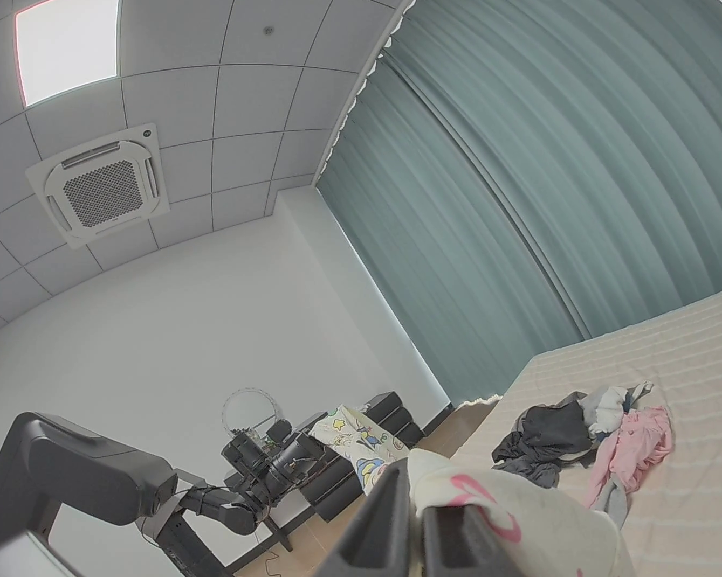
From the camera, how far is the spot at [307, 287]?
Answer: 3.03 metres.
Distance from camera to the spot at [186, 450] minus distance to the spot at [542, 122]: what is it?
Answer: The spot at [186, 450] is 0.76 metres farther back.
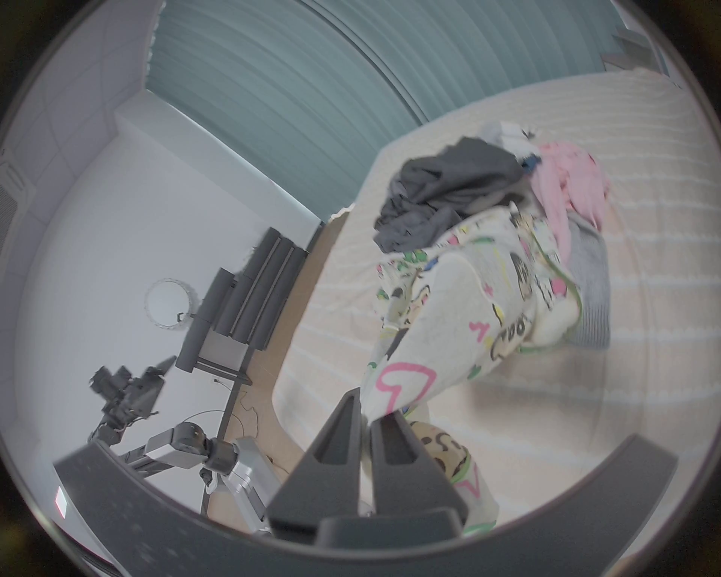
From the camera, how far is the spot at [518, 166]?
Answer: 0.22 metres.
Distance from camera to the spot at [364, 110] minus distance to the spot at [472, 168]: what is it?
Answer: The spot at [364, 110] is 0.80 metres farther back.
